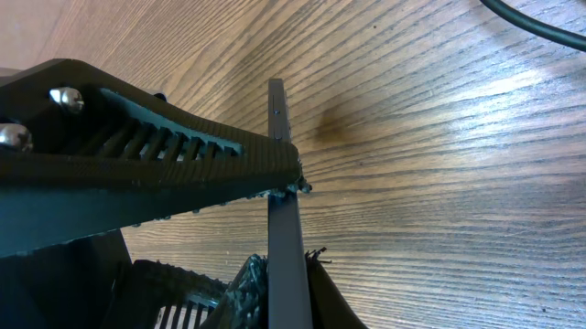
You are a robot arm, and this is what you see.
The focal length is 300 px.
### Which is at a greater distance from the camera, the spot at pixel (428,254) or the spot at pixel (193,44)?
The spot at pixel (193,44)

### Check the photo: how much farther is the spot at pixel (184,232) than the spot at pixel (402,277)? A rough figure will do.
6 inches

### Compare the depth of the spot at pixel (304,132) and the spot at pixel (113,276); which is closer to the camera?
The spot at pixel (113,276)

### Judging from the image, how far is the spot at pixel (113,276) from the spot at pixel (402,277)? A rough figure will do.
6 inches

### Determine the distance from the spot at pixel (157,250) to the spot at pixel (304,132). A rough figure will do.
11 inches

